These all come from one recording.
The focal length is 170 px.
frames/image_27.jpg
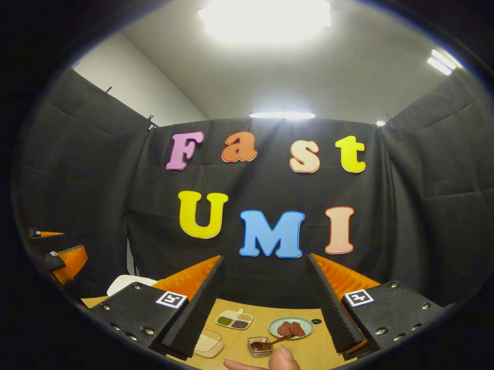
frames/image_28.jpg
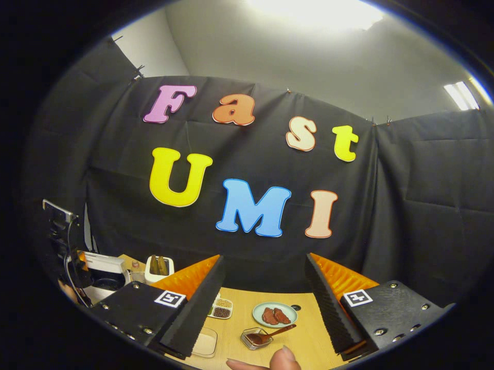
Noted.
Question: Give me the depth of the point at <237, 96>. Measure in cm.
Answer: ~81.1 cm

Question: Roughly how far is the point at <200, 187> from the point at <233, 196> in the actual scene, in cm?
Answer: ~16.7 cm

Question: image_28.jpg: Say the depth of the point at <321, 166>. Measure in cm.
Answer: ~83.8 cm

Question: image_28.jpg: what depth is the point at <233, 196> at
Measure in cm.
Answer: ~79.7 cm

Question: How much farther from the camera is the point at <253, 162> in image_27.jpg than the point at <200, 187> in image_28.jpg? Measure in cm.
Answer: 17.8 cm

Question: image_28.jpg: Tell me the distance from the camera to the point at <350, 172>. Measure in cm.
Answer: ~84.9 cm

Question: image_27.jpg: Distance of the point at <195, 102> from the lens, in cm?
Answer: ~252.3 cm

